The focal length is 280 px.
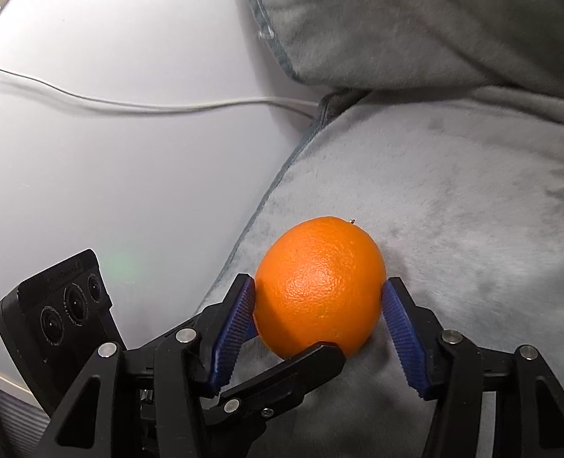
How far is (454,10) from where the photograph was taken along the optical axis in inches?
3.95

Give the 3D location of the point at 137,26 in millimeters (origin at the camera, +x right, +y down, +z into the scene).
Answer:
(-139, -178, 178)

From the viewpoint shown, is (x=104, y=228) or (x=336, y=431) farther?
(x=104, y=228)

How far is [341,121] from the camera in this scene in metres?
0.250

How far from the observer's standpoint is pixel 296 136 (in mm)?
297

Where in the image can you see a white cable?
(133, 107)

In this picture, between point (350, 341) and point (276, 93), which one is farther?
point (276, 93)

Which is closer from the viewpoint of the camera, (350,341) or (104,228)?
(350,341)

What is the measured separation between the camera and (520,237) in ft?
0.340

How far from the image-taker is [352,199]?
0.674 ft

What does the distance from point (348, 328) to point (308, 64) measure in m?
0.197

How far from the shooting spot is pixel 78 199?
0.707ft

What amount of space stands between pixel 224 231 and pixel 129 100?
6.64 inches

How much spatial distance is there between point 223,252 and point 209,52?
0.210 m

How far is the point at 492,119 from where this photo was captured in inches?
5.36

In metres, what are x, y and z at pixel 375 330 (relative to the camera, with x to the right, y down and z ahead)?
(0.054, 0.061, 0.150)

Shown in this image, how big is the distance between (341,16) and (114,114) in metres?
0.210

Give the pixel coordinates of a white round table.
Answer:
[88, 174]

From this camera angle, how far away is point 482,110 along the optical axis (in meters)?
0.145
